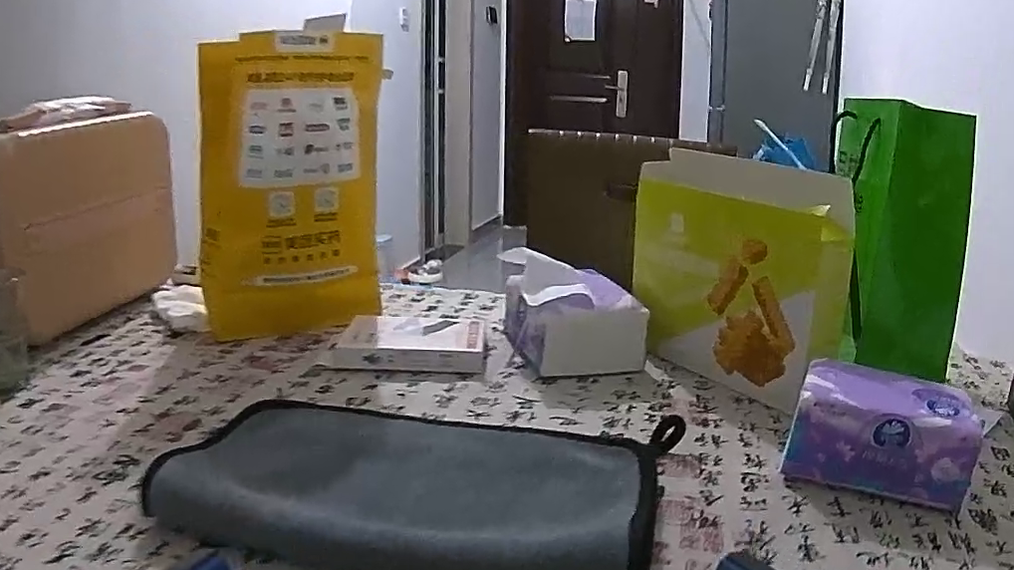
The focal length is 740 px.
Which edge of the photo, right or left, is the yellow bag at (287,103) farther from?
A) left
B) right
B) right
Pushing the green bag at (907,156) leftward: does that bring it nearer the image centre?
A) no
B) yes
B) yes
